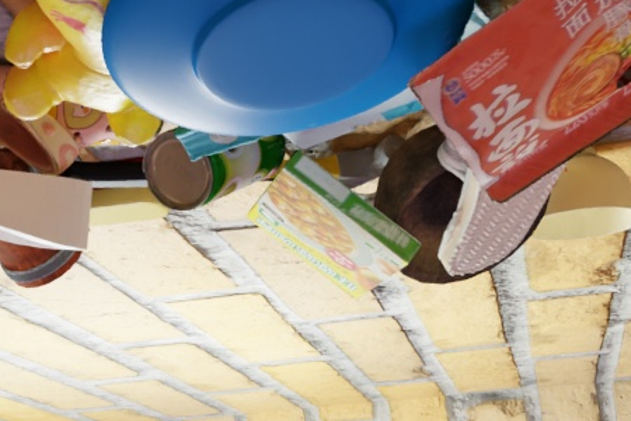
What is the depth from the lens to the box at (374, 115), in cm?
94.8
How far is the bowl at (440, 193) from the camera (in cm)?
117.0
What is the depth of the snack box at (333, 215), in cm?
114.2
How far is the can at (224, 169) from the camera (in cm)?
105.1
